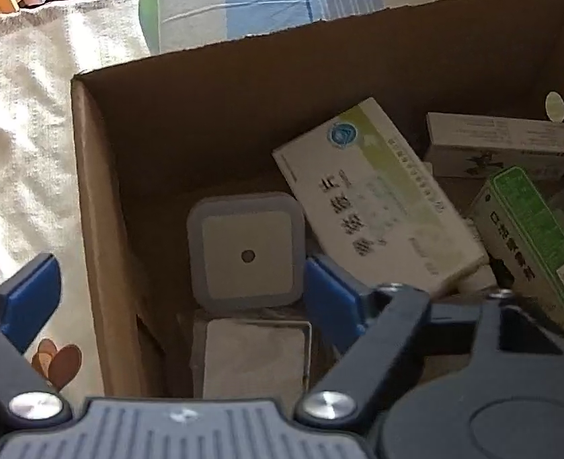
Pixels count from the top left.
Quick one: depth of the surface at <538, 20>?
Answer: 28.0cm
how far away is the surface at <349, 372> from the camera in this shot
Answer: 7.7cm
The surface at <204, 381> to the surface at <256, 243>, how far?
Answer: 7.9cm
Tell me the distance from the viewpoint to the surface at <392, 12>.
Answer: 23.8cm
